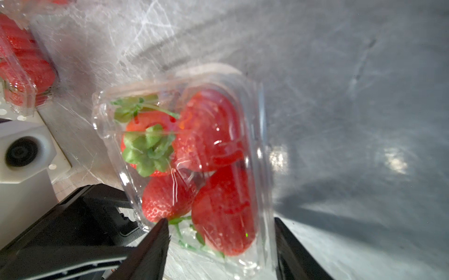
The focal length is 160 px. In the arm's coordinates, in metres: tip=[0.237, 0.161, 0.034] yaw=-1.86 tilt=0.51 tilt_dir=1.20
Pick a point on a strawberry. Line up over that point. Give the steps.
Strawberry: pixel (222, 211)
Going straight down, the gripper lands at: (221, 226)
Gap right in the image: about 0.003 m
Gap up in the image: about 0.020 m
Image right, in the arm's axes = (cos(yaw), sin(yaw)) = (cos(-1.86), sin(-1.86)) = (-0.285, -0.958)
Image up, in the arm's axes = (-sin(yaw), cos(yaw)) = (0.958, -0.285)
Move = gap right * image right + gap up * image up = 0.003 * (-0.285, -0.958) + 0.020 * (0.958, -0.285) = (0.018, -0.009) m
New position = tip + move = (0.237, 0.161) + (0.018, -0.009) = (0.255, 0.152) m
Distance to move = sqrt(0.018^2 + (-0.009)^2) = 0.02012 m
Lined up already (within 0.02 m)? 0.02012 >= 0.02, so no
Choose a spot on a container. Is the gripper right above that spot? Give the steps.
Container: pixel (38, 80)
Going straight down, the gripper lands at: (221, 226)
Gap right in the image: about -0.225 m
Gap up in the image: about 0.067 m
Image right, in the arm's axes = (cos(yaw), sin(yaw)) = (cos(-1.86), sin(-1.86)) = (-0.285, -0.958)
Image up, in the arm's axes = (-sin(yaw), cos(yaw)) = (0.958, -0.285)
Move = gap right * image right + gap up * image up = -0.225 * (-0.285, -0.958) + 0.067 * (0.958, -0.285) = (0.128, 0.196) m
New position = tip + move = (0.237, 0.161) + (0.128, 0.196) = (0.365, 0.357) m
Distance to move = sqrt(0.128^2 + 0.196^2) = 0.234 m
Lined up (within 0.02 m)? 0.234 >= 0.02, so no
